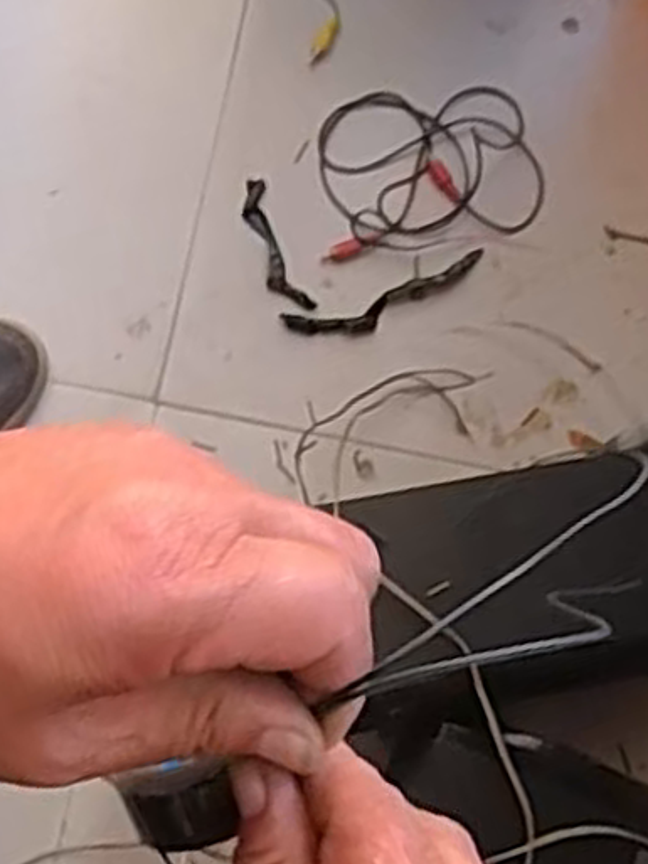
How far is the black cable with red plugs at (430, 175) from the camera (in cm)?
84.5
